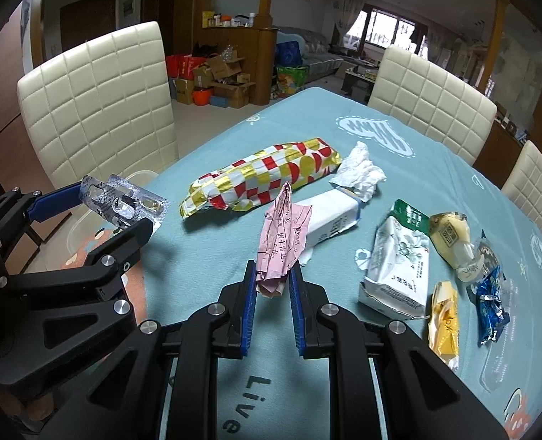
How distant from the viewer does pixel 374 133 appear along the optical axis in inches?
14.52

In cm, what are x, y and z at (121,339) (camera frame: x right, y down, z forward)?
(-6.0, 4.8, 6.3)

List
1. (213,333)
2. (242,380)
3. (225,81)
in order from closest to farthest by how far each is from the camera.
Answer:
1. (213,333)
2. (242,380)
3. (225,81)

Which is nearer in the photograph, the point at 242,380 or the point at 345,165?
the point at 242,380

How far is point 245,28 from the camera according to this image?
1.522 meters

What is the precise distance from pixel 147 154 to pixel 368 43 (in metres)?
5.946

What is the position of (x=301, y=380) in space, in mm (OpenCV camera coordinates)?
(22, 114, 125)

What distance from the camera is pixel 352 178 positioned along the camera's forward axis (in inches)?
9.27

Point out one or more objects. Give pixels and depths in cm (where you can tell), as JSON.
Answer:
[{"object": "crumpled pink paper", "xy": [285, 233], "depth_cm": 12.4}, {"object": "white carton", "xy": [331, 223], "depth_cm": 18.8}, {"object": "yellow wrapper", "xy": [443, 319], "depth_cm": 13.9}, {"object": "crumpled white tissue", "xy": [359, 173], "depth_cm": 23.7}, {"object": "yellowish clear pouch", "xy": [452, 237]}, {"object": "scrunched blue foil wrapper", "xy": [492, 301]}]

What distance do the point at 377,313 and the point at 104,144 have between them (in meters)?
0.619

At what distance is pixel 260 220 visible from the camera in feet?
0.691

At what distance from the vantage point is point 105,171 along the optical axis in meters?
0.444

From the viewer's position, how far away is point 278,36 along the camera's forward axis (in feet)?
6.335

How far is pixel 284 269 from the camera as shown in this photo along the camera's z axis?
11.1 centimetres

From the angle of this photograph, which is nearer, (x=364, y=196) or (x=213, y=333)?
(x=213, y=333)

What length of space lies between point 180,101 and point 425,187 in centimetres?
256.5

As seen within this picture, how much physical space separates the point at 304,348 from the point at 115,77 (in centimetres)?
59.3

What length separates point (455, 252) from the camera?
0.181 meters
